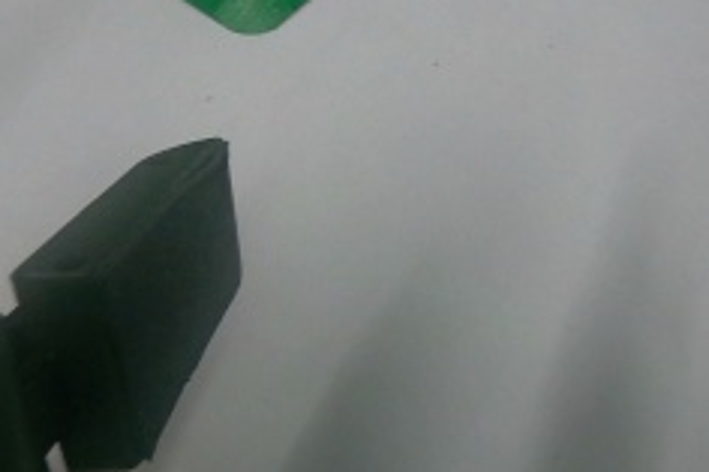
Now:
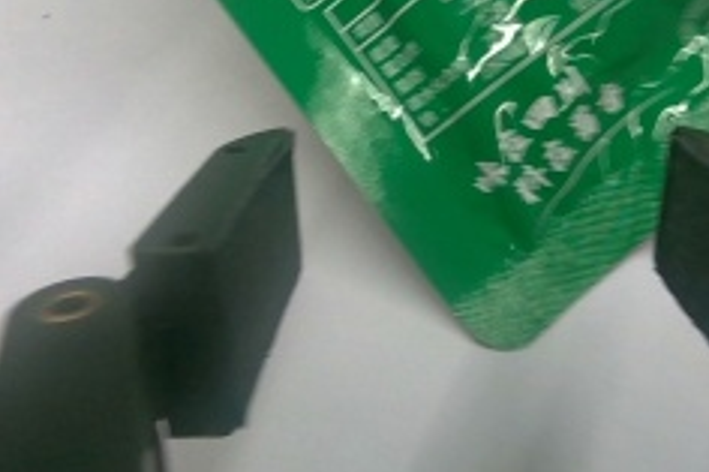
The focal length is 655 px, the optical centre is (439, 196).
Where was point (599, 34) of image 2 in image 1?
moved
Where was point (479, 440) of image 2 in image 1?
[514, 260]
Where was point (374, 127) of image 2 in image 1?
moved
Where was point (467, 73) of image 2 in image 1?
moved
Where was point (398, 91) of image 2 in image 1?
moved
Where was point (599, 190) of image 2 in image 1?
moved
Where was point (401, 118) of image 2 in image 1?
moved
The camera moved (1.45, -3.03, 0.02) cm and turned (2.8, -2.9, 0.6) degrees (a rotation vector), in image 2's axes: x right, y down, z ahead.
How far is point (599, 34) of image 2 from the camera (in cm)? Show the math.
In image 1: it moved, so can't triangulate
Depth by eye ≈ 14.8 cm
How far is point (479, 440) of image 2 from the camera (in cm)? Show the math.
In image 1: (514, 260)
Lens distortion: small
With the camera's turn undone = (514, 260) rotated by (-2.8, 2.9, -0.6) degrees = (549, 292)
Disparity in y = 292 − 440 = -148 px
Pixels from centre = 292 − 196 = 96 px
Depth = (focal length × move down − pixels from centre × move ahead) / disparity = (655 × (-3.03) − 96 × 0.02) / (-148) = (-1984.65 − 1.92) / (-148) = -1986.57 / (-148) = 13.4 cm
